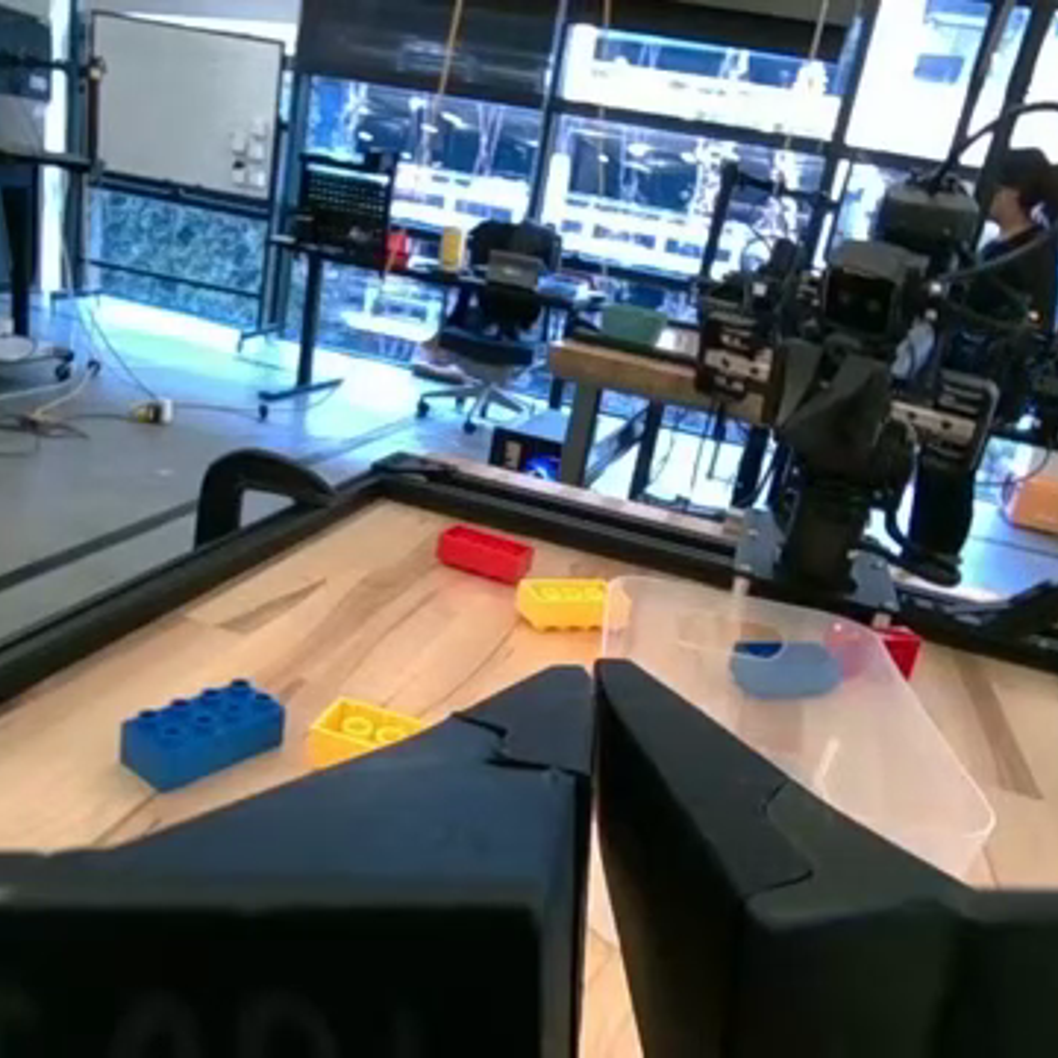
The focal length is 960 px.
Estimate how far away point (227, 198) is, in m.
4.576
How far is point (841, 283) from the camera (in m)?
0.588
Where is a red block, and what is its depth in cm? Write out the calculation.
Pixel: (474, 548)
Edges: (438, 541), (526, 566)
Size in the image = √((526 - 438)² + (566 - 541)²) = 91 px
True size ≈ 6.9 cm
Distance = focal length × true size / size in the image = 960 × 6.9 / 91 = 72.8 cm
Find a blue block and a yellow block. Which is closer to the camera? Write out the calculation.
Blue block: at (186, 739), depth ≈ 40.5 cm
Yellow block: at (559, 603), depth ≈ 62.8 cm
Comparison: 40.5 < 62.8
Answer: blue block
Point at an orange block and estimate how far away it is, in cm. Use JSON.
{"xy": [1041, 501], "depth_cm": 407.0}
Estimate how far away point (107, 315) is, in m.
4.953
